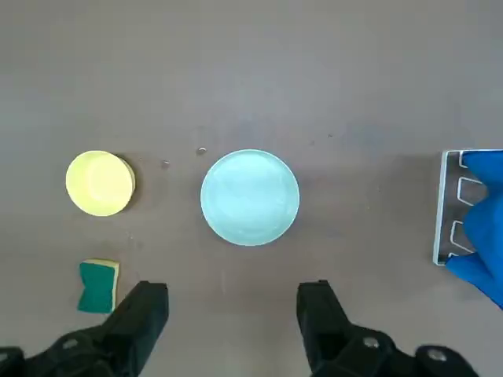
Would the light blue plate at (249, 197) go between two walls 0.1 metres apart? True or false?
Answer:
false
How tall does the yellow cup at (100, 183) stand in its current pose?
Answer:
0.041 metres
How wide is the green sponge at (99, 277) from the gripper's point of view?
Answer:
0.063 metres
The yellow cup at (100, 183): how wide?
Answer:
0.121 metres
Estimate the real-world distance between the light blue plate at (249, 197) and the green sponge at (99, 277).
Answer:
0.341 metres
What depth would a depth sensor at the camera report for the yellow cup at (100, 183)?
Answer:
0.576 metres
